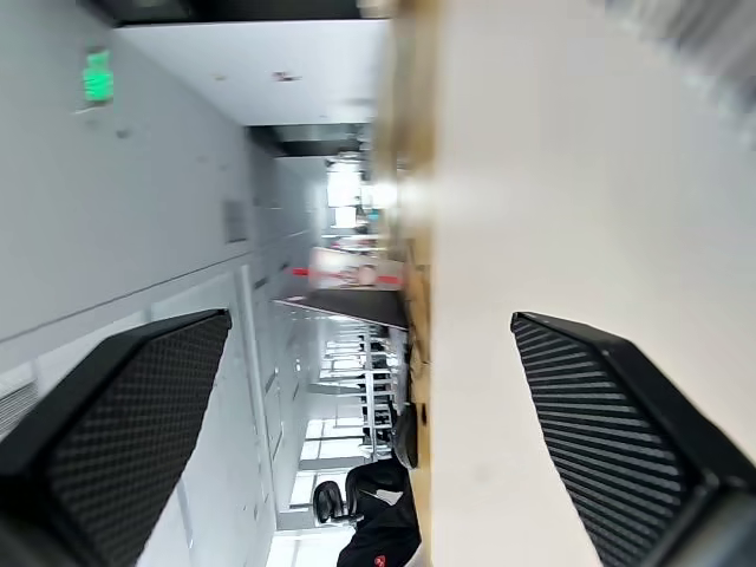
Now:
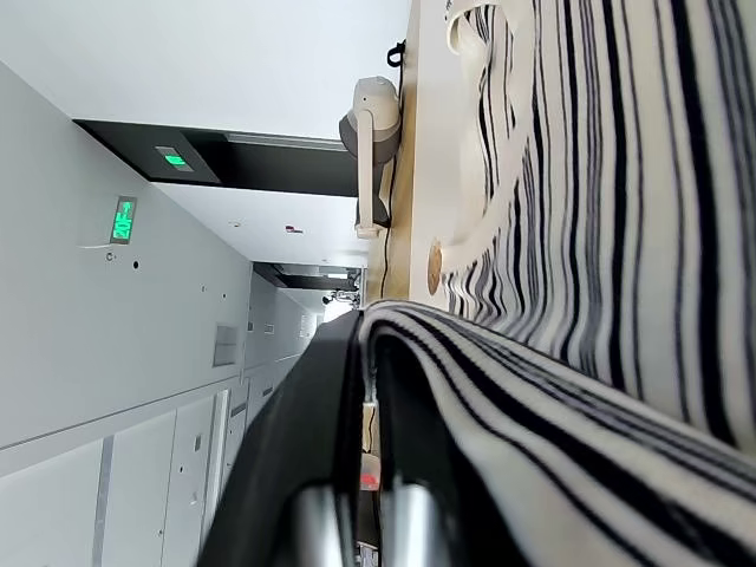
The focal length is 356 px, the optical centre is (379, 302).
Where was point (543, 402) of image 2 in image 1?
out of view
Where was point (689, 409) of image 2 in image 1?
out of view
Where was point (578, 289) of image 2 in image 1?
out of view
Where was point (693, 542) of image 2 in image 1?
on the gripper
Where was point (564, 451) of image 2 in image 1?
out of view
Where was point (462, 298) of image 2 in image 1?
out of view
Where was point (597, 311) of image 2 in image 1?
out of view
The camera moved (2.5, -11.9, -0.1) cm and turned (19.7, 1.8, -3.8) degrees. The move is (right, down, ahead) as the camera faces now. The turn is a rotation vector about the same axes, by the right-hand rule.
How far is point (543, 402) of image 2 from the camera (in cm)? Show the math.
Match in image 1: out of view, so can't triangulate
Depth ≈ 7.0 cm
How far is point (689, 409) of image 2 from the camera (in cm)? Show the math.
Match in image 1: out of view, so can't triangulate
Depth ≈ 7.6 cm
